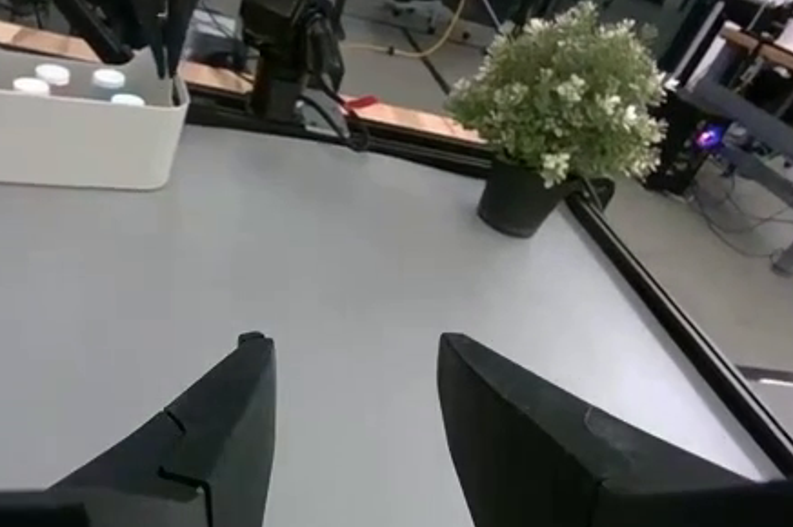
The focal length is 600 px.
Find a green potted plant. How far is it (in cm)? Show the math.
Location: (564, 86)
Edge pixels: (488, 145), (662, 75)
Apparent span = √((662 − 488)² + (145 − 75)²) = 188 px
True span ≈ 15.7 cm
Depth = focal length × true span ÷ apparent span = 600 × 15.7 ÷ 188 = 50.1 cm
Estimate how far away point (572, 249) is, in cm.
61.1
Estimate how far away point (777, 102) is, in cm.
294.7
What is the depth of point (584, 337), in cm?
49.5
